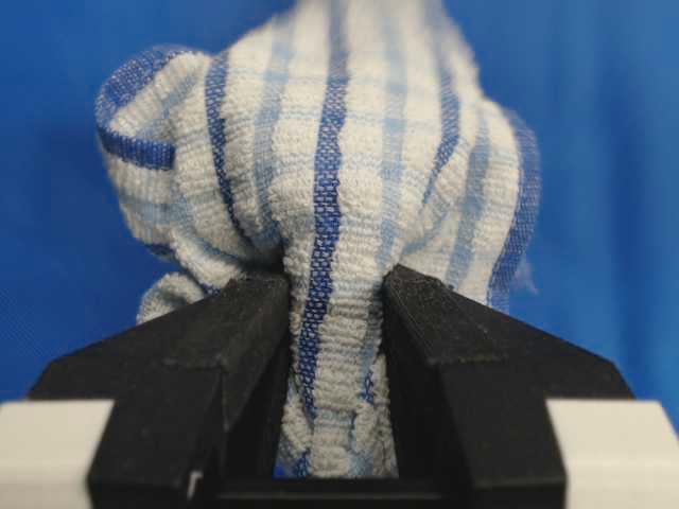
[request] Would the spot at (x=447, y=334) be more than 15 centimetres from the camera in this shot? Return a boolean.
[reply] False
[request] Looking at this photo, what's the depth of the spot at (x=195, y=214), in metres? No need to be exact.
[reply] 0.14 metres.
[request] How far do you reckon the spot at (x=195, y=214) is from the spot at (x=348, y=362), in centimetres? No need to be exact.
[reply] 4 centimetres.
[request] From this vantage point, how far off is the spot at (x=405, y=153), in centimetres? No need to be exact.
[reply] 14 centimetres.
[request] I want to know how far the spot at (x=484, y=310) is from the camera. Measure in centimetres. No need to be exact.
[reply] 12 centimetres.
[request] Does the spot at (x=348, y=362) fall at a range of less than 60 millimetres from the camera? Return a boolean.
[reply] False
